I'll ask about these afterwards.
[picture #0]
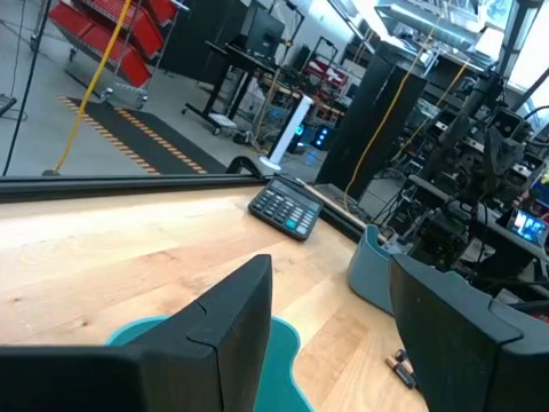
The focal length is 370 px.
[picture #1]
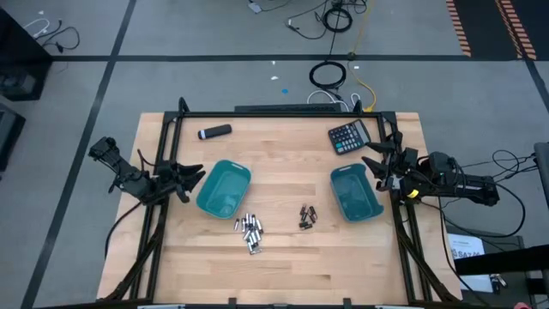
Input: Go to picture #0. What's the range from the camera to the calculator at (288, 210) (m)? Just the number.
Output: 0.69
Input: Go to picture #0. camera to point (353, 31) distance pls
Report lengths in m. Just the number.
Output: 5.14
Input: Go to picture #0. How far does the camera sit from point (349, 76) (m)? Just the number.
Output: 5.21
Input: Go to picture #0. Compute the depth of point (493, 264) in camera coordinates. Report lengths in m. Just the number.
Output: 1.09
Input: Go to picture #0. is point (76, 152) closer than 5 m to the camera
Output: yes
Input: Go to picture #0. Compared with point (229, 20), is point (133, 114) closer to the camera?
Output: yes
